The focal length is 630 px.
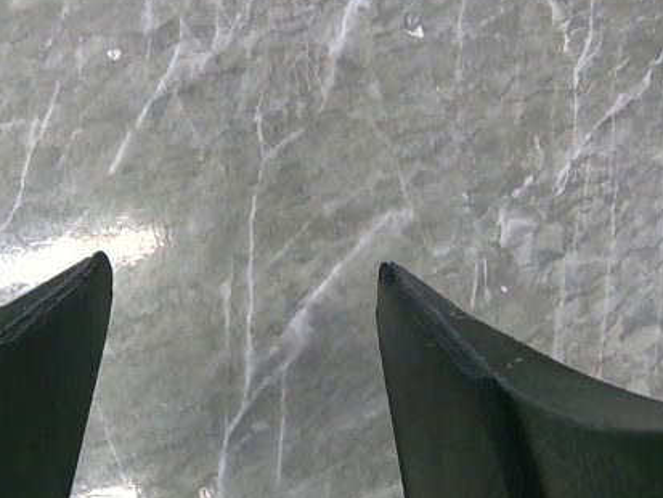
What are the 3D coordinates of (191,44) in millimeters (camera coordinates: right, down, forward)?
(-78, -115, 340)

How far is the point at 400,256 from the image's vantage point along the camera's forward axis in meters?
0.360

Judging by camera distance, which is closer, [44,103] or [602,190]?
[44,103]

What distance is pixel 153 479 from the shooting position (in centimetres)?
32.1

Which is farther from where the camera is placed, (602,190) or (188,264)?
(602,190)

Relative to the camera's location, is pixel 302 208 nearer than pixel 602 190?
Yes

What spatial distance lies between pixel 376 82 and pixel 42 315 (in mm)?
293

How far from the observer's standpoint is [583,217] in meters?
0.389

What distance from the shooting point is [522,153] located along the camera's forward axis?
38.3cm

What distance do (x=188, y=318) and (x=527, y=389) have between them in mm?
269

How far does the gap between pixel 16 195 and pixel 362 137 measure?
0.628 feet

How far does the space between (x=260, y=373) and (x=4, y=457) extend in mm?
250

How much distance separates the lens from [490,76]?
0.382 m

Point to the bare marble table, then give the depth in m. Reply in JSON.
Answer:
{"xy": [286, 52], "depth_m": 0.353}

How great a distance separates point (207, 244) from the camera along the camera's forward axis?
0.335m

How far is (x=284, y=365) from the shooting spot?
0.341 metres

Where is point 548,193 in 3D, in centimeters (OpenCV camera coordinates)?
(12.7, -3.4, 38.4)

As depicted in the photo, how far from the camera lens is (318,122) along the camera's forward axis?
355 millimetres
